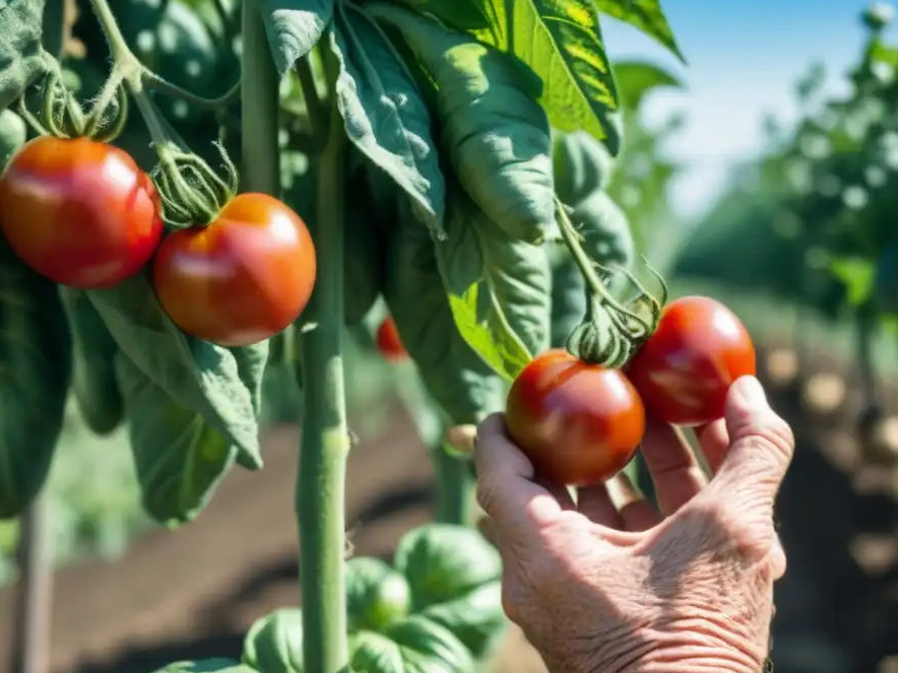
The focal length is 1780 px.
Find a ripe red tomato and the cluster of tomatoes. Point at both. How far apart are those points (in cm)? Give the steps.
Ripe red tomato: pixel (79, 210), depth ~ 59.2 cm
Cluster of tomatoes: pixel (126, 232), depth ~ 60.3 cm
Offset in the image plane ~ 1.5 cm
Depth offset = 60.3 - 59.2 = 1.1 cm
Distance = sqrt(offset in the image plane**2 + depth offset**2) = sqrt(1.5**2 + 1.1**2) = 1.9 cm
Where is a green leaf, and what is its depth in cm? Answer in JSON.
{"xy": [487, 124], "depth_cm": 61.2}
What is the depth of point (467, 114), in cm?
61.5
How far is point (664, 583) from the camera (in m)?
0.643
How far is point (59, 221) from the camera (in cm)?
59.7
